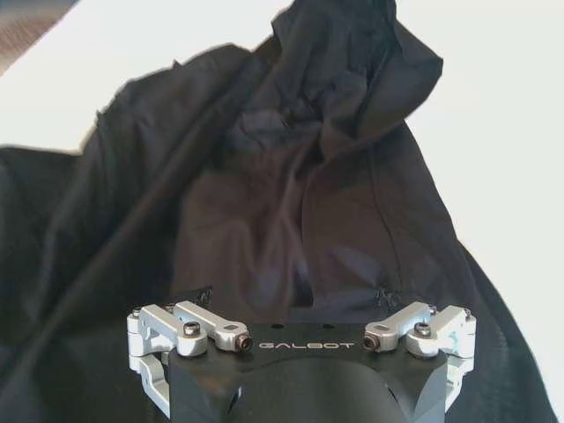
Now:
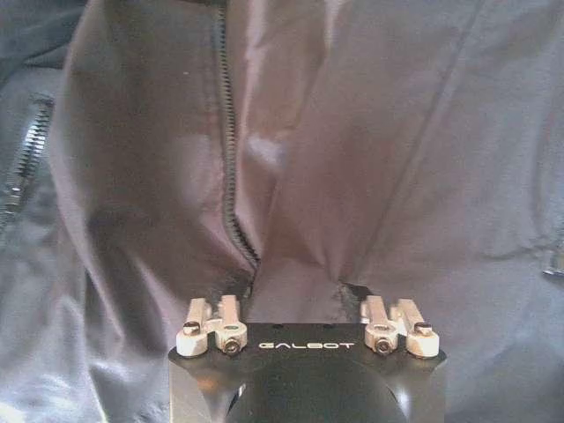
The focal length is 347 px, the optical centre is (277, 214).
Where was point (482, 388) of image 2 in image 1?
out of view
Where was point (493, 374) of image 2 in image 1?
out of view
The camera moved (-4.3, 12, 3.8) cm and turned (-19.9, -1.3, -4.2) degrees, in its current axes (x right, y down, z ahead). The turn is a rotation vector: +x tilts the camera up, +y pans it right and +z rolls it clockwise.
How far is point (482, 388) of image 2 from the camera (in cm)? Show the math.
Match in image 1: out of view, so can't triangulate
Depth: about 22.2 cm
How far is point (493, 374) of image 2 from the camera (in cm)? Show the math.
Match in image 1: out of view, so can't triangulate
Depth: about 22.1 cm
